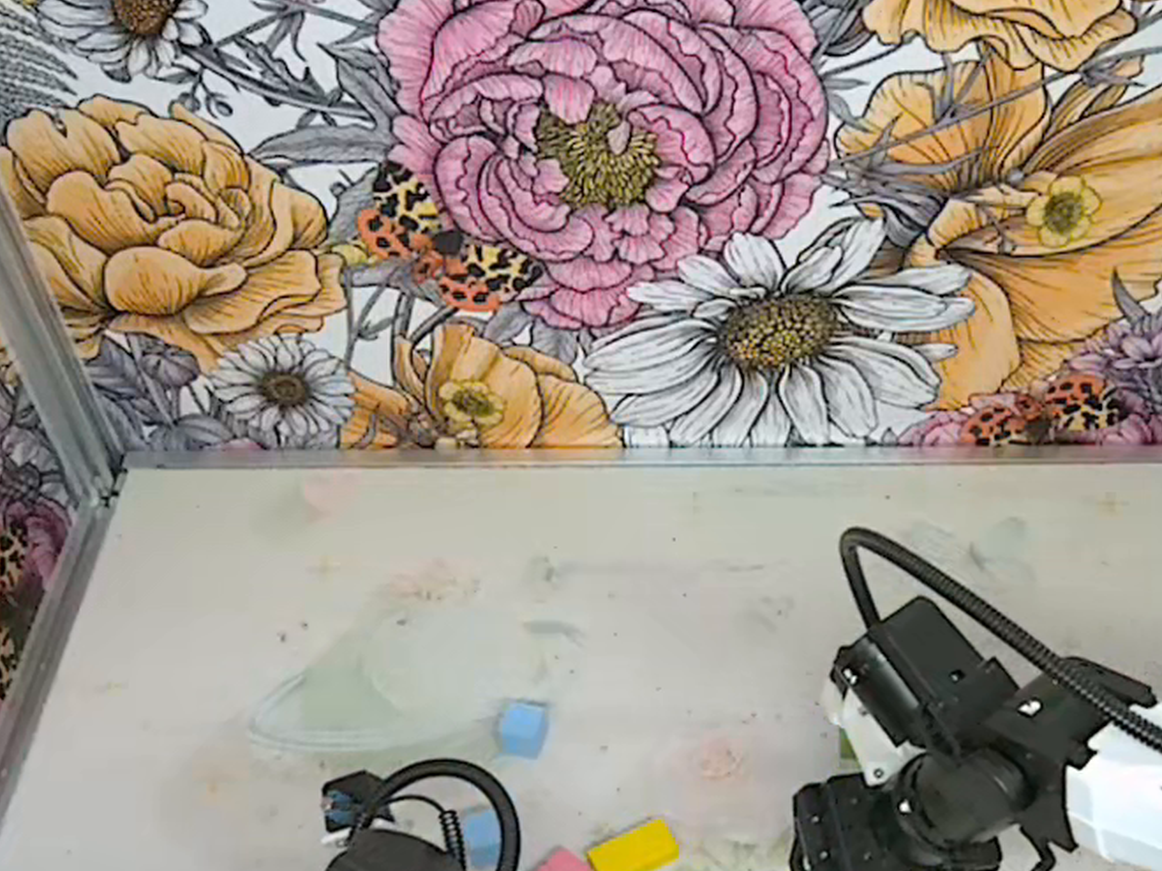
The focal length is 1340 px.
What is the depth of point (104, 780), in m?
1.027
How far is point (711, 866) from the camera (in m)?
0.977
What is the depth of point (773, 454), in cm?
128.1
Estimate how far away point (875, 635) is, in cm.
69.7
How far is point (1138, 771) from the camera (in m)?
0.577
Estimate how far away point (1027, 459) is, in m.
1.293
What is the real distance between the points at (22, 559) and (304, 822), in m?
0.379
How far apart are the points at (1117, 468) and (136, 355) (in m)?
0.907
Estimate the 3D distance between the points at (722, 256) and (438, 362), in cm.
27.6
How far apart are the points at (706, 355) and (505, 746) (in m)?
0.394
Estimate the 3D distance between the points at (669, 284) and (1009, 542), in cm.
38.0
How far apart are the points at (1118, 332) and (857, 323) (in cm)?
23.1
